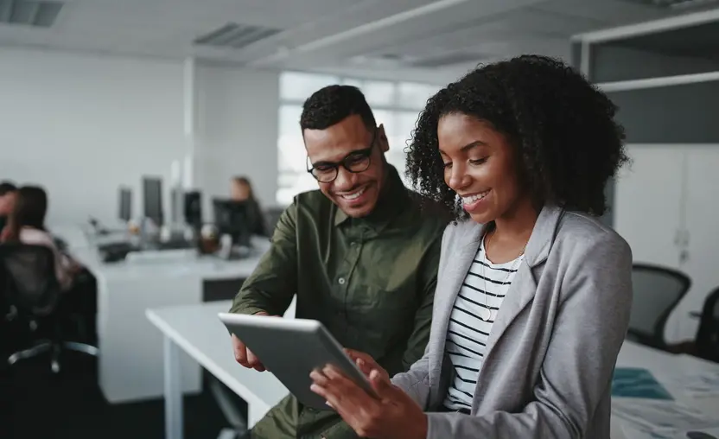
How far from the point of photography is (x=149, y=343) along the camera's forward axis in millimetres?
4344

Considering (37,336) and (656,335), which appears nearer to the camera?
(656,335)

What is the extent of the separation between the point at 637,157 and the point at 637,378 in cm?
471

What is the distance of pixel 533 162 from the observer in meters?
1.14

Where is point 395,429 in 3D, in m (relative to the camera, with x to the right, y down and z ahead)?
(0.06, 0.33, 1.06)

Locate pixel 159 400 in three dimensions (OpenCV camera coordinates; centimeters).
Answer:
(-127, 115, 429)

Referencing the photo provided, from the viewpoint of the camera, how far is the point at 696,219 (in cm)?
589

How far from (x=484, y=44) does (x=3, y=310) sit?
504 cm

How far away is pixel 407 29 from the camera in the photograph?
6.09 meters

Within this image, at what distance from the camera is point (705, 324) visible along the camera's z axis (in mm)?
3156

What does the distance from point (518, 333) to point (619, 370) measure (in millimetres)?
1396

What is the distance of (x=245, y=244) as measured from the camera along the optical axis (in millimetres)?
5461

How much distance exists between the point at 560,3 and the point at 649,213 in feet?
7.81

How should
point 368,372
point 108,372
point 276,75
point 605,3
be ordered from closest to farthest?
point 368,372 → point 108,372 → point 605,3 → point 276,75

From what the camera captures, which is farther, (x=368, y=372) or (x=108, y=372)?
(x=108, y=372)

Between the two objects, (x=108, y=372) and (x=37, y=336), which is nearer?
(x=108, y=372)

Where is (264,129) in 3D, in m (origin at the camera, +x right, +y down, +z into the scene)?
(-1.27, -1.21, 9.08)

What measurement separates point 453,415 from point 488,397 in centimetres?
12

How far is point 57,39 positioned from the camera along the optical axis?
7.07 meters

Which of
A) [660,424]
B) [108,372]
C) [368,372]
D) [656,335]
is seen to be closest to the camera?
[368,372]

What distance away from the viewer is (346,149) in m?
1.62

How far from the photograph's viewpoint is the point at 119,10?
18.3 ft

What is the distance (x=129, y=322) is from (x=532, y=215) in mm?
3577
